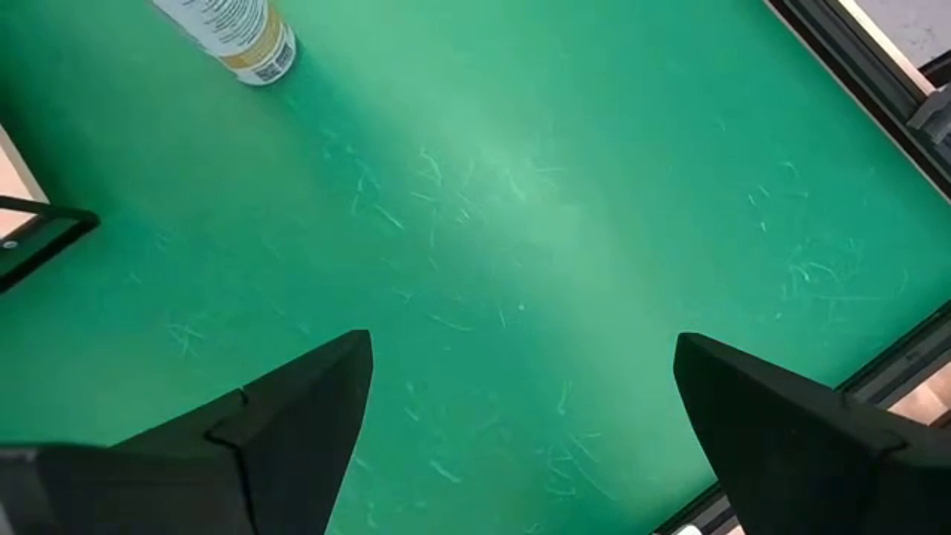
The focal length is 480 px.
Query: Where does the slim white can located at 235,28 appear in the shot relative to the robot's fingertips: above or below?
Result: Above
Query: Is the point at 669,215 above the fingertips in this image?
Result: Yes
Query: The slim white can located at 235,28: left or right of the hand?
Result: Left
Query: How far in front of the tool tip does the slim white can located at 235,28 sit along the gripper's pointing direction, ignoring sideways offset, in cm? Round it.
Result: Around 23 cm
